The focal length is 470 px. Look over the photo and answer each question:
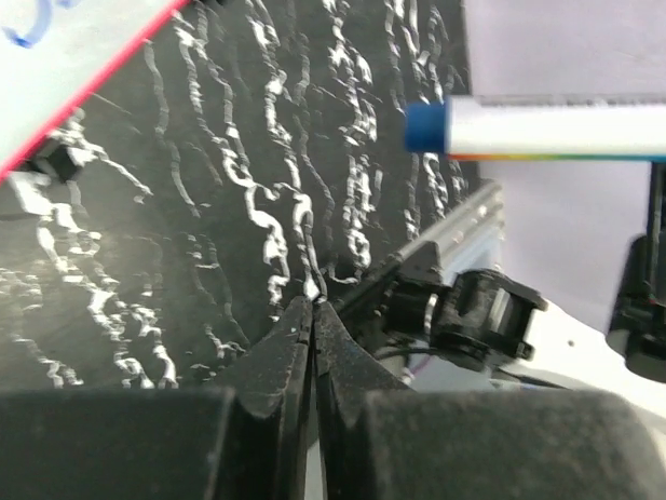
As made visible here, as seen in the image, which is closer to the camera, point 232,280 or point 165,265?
point 165,265

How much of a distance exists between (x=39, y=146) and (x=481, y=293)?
352 millimetres

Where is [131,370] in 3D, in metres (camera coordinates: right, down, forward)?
(-0.132, 0.079, 0.300)

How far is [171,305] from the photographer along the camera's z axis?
12.49 inches

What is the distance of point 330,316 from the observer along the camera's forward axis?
0.126m

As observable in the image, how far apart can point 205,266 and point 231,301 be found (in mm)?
38

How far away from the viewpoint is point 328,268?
436 millimetres

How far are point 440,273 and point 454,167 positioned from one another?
137mm

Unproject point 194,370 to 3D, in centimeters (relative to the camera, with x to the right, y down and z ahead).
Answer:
(-10.1, 8.9, 33.7)

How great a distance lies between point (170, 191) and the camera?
1.009 ft

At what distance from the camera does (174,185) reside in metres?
0.310

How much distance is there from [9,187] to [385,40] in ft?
1.188

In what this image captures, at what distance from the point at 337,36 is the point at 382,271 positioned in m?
0.231

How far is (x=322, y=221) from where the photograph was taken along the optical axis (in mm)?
424

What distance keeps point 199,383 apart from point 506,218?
21.15 inches

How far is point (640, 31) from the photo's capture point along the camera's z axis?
505mm

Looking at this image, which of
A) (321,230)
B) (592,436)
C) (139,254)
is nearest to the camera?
(592,436)

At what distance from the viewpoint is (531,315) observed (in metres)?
0.411

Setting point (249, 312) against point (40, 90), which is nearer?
point (40, 90)

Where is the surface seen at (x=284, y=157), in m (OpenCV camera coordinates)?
(-0.040, -0.075, 0.380)

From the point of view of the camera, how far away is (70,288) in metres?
0.266

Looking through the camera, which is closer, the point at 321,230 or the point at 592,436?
the point at 592,436

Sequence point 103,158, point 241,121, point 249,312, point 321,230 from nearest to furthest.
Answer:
point 103,158
point 241,121
point 249,312
point 321,230
